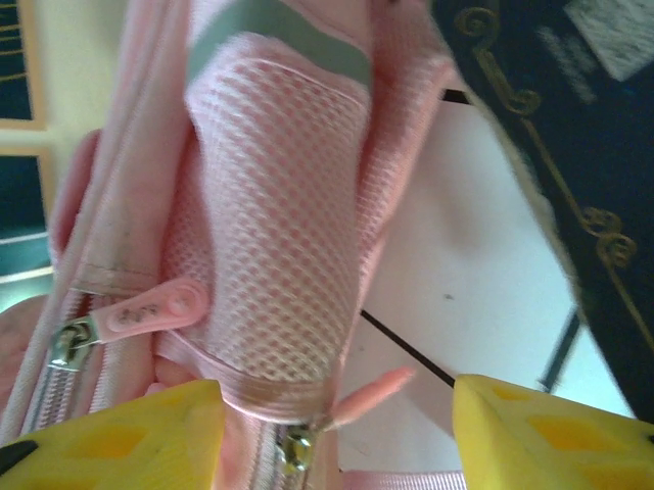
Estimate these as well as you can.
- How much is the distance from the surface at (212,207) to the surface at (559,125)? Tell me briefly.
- Approximately 3.3 inches.
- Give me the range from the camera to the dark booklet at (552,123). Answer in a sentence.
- That's 3.6 inches.
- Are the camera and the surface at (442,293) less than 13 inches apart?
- Yes
